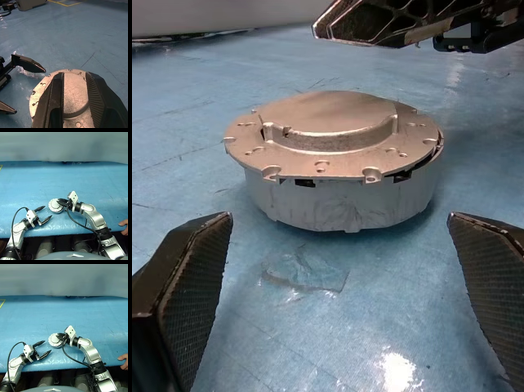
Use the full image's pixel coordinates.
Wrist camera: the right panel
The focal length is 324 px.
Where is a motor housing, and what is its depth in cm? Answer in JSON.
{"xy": [338, 197], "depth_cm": 11.9}
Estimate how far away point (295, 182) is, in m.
0.119
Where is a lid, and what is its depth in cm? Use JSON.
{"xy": [334, 125], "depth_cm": 13.3}
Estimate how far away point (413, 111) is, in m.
0.158
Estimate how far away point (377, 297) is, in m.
0.116
